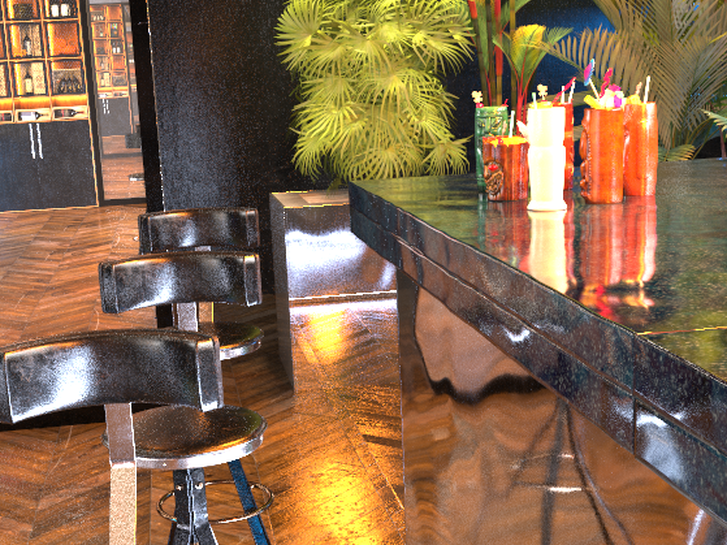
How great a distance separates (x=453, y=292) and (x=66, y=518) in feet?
7.69

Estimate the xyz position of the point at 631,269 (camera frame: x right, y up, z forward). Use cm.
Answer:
(39, 0, 167)

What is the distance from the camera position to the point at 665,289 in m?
1.52

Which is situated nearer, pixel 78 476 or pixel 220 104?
pixel 78 476

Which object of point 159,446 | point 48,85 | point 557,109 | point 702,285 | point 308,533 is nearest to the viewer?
point 702,285

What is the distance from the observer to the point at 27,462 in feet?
15.0

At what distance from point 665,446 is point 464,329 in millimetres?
1293

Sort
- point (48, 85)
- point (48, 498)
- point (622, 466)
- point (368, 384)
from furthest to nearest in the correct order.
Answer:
point (368, 384), point (48, 85), point (48, 498), point (622, 466)

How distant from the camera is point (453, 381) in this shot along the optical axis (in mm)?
2640

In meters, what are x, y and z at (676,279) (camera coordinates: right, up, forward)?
(0.43, -0.01, 1.59)

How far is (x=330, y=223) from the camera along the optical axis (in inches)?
210

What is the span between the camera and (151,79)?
4859 millimetres

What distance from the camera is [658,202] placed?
95.3 inches

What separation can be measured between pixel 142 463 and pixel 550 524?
75 centimetres

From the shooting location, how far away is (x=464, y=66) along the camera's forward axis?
7.89 metres

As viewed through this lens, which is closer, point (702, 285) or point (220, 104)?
point (702, 285)

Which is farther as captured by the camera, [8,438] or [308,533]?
[8,438]

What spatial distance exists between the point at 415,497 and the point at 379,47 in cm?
244

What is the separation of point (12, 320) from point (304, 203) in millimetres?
1433

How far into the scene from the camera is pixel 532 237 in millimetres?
2023

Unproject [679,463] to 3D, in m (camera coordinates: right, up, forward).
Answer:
(0.32, -0.20, 1.18)

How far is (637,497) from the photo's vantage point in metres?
1.59

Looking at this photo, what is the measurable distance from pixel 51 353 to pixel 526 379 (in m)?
0.87
